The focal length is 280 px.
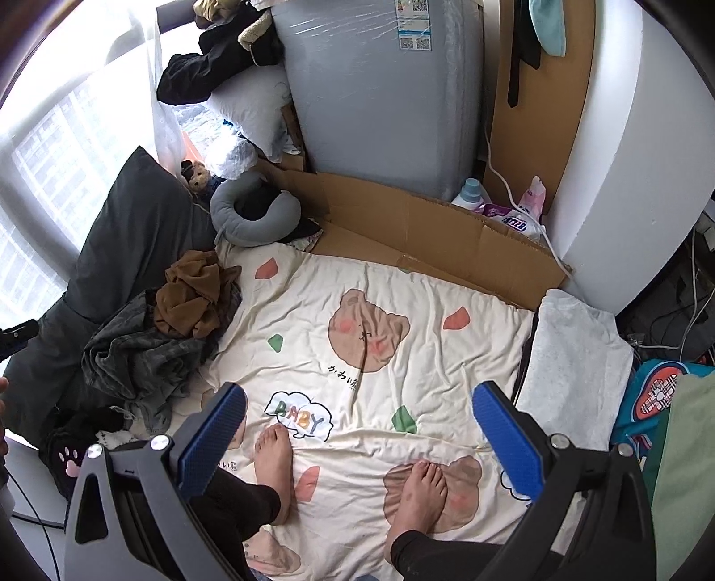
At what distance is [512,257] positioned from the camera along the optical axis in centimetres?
57.7

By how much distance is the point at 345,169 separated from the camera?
73.0cm

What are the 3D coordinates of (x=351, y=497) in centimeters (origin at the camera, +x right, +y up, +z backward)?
(-2.1, -42.7, -49.7)

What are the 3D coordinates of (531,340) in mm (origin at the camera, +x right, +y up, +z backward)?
(410, -90, -565)

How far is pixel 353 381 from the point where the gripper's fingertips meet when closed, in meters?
0.523

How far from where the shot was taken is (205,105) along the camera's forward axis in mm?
597

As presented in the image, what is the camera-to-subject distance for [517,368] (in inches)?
22.83

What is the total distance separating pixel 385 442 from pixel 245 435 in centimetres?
34.4

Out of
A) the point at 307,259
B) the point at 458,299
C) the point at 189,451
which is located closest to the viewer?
the point at 189,451

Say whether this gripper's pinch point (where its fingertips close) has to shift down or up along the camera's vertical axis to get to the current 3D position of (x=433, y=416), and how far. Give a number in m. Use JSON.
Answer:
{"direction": "down", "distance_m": 0.219}

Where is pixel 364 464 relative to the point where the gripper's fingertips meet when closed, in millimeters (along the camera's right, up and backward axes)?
(7, -316, -400)

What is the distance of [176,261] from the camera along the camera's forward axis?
2.332 feet

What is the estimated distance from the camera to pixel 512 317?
63.9 centimetres

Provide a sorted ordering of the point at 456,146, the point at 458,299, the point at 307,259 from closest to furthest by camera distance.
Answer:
1. the point at 456,146
2. the point at 458,299
3. the point at 307,259

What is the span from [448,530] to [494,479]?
6.04 inches

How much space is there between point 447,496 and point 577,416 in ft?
1.081

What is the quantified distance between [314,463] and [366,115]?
2.693ft

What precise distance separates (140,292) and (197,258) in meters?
0.233

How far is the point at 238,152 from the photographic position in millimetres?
699

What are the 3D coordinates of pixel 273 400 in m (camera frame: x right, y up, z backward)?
(-0.217, -0.242, -0.632)

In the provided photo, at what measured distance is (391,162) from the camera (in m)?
0.638

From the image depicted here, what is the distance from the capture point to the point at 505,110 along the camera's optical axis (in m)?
0.540

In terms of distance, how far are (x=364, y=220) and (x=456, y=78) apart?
51.4cm

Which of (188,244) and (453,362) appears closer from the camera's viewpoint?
(453,362)

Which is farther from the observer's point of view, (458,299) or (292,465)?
(458,299)

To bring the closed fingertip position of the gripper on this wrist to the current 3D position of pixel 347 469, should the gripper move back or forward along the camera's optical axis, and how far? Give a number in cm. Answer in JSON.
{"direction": "forward", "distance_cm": 39.7}

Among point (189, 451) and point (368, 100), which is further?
point (368, 100)
